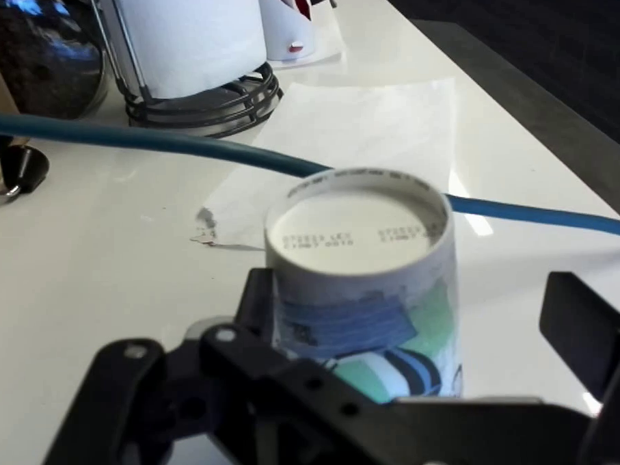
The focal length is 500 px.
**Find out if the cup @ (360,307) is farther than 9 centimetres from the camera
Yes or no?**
Yes.

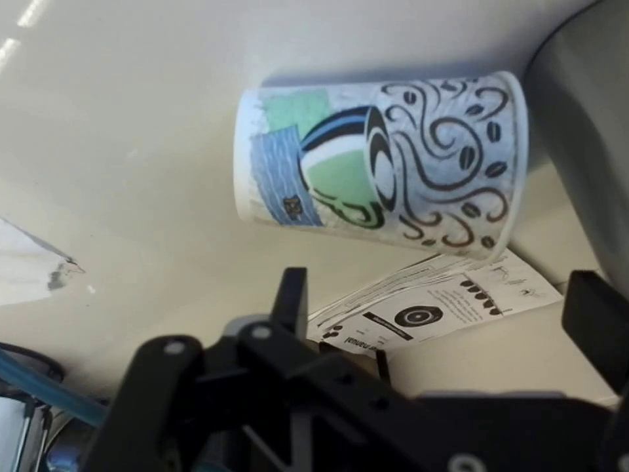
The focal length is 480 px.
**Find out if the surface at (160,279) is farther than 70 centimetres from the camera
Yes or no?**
No.

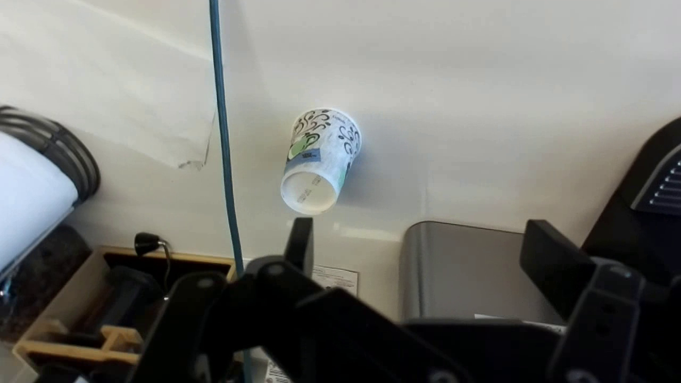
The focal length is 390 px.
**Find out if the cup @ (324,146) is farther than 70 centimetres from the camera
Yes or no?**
No.

